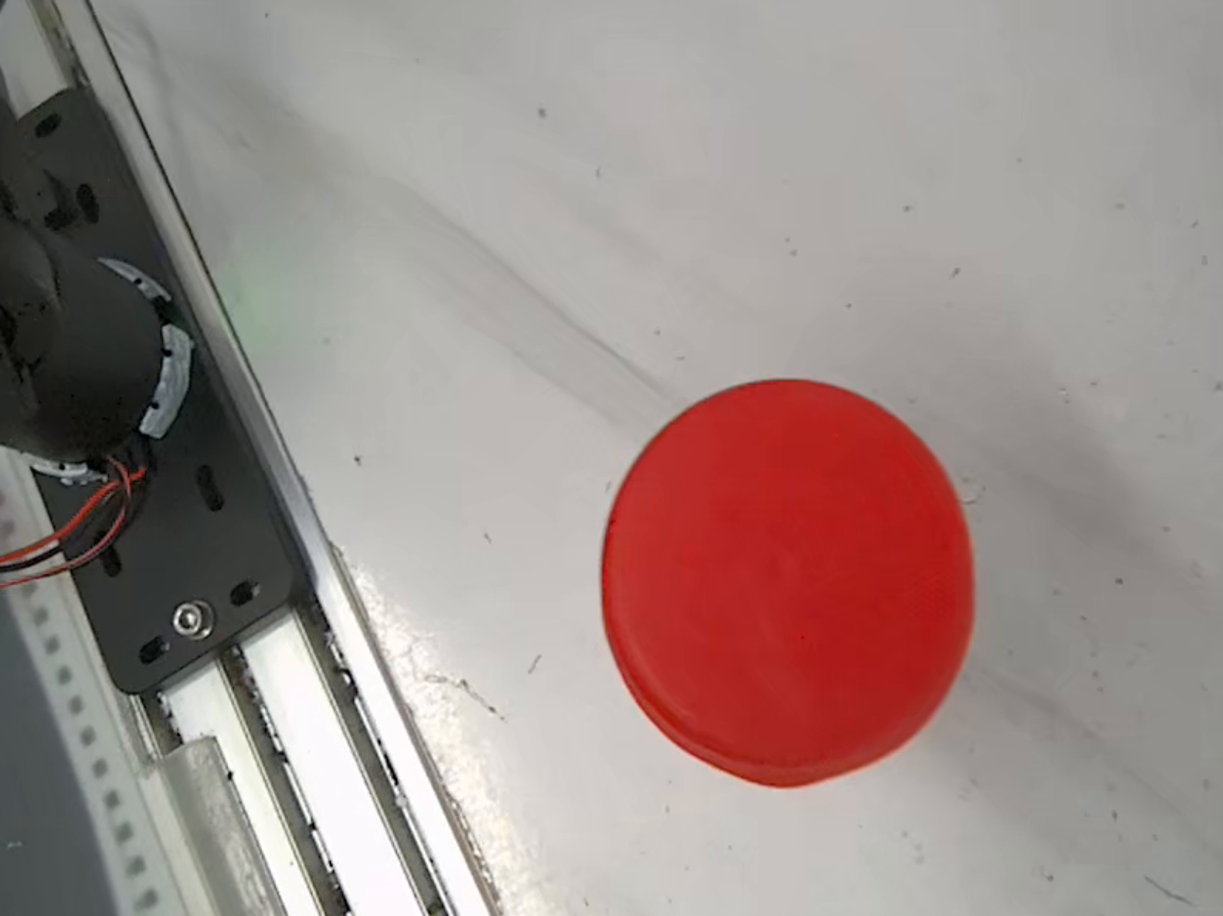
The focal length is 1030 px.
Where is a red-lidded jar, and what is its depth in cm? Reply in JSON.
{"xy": [784, 579], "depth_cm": 17.9}
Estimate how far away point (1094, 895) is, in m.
0.28
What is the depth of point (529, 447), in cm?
32.9
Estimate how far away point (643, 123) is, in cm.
33.9
